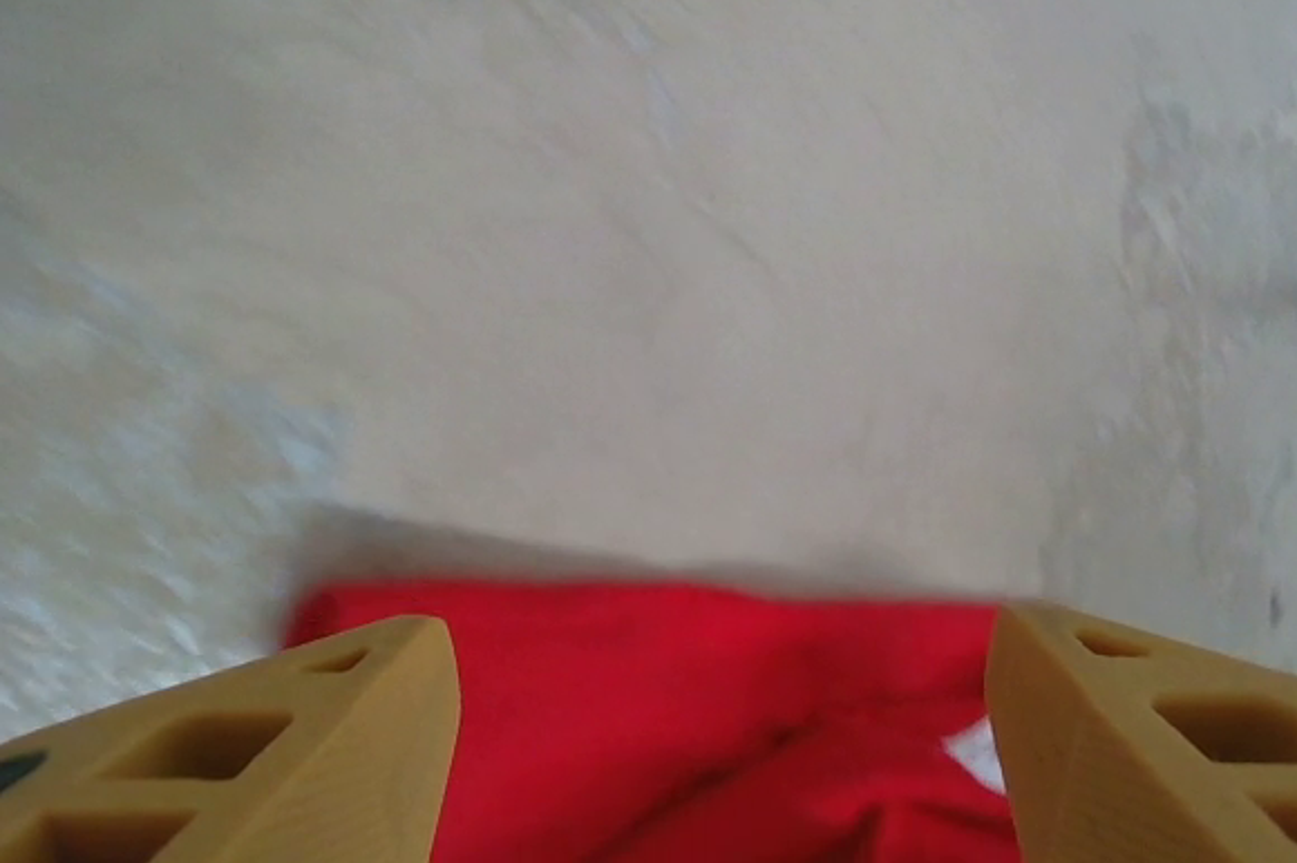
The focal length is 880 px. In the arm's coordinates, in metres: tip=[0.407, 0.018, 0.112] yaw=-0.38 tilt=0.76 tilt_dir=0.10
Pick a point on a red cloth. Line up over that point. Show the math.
Red cloth: pixel (654, 725)
Where the gripper would land: (391, 456)
Error right in the image ≈ 0.055 m
Error up in the image ≈ -0.072 m
Image right, in the arm's axes = (cos(yaw), sin(yaw)) = (cos(-0.38), sin(-0.38)) = (0.929, -0.371)
Image up, in the arm's axes = (-sin(yaw), cos(yaw)) = (0.371, 0.929)
Move = error right · image right + error up · image up = 0.055 · (0.929, -0.371) + (-0.072) · (0.371, 0.929) = (0.024, -0.087) m
Target = tip + move = (0.407, 0.018) + (0.024, -0.087) = (0.431, -0.069) m
Length of the move = √(0.024² + (-0.087)²) = 0.090 m
Lined up before the move (within 0.02 m)? 0.090 ≥ 0.02, so no
